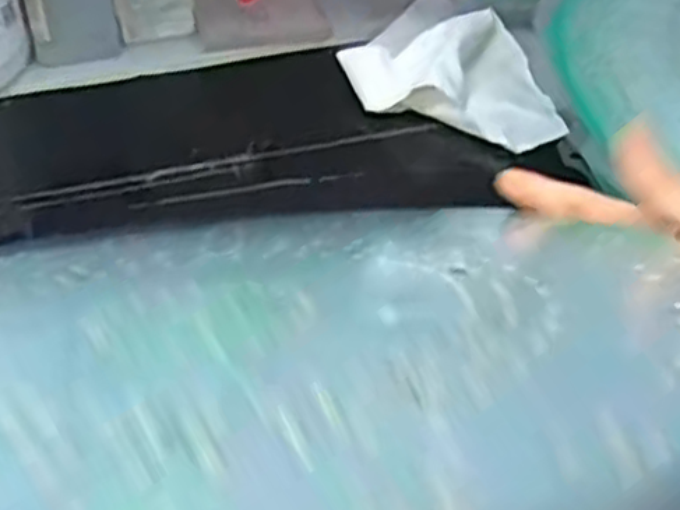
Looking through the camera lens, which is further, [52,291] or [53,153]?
[53,153]

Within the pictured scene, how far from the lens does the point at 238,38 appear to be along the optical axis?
644 millimetres

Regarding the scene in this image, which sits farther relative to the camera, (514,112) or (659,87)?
(514,112)

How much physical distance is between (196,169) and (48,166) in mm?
156

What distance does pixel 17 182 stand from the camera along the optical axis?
0.656m

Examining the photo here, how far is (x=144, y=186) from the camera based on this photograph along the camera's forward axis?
21.59 inches

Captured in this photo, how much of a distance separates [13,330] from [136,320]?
0.143 ft

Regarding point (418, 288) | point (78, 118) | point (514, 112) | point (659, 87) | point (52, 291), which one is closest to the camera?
point (418, 288)

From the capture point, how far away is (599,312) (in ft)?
0.920

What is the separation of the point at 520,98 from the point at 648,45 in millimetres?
84

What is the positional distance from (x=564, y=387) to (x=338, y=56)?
408mm

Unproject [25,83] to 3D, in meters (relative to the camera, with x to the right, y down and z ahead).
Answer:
(-0.202, -0.110, 0.615)

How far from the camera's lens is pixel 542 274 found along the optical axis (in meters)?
0.325

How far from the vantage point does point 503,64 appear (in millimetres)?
608

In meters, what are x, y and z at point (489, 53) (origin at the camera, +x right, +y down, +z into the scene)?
(0.099, -0.133, 0.616)

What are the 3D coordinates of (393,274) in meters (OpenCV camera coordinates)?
(0.020, 0.007, 0.343)

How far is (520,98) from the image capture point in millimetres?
587

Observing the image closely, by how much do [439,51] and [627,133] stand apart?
0.806 ft

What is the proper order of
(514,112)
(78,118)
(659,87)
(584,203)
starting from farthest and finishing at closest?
(78,118) → (514,112) → (659,87) → (584,203)

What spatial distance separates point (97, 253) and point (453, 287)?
0.591ft

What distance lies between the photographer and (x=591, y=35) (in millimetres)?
544

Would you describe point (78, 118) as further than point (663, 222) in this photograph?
Yes

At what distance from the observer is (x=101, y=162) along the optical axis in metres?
0.674
